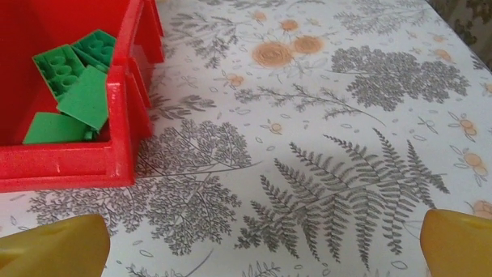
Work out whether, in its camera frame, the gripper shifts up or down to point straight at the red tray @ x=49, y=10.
up
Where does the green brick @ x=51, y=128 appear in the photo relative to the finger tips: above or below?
above
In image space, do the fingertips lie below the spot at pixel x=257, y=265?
no
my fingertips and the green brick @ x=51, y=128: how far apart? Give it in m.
about 0.194 meters
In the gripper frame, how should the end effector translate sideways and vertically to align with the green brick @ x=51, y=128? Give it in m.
0.147 meters to the left, 0.033 meters down
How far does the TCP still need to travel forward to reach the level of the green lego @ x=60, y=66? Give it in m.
about 0.193 meters
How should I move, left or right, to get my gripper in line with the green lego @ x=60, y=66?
left
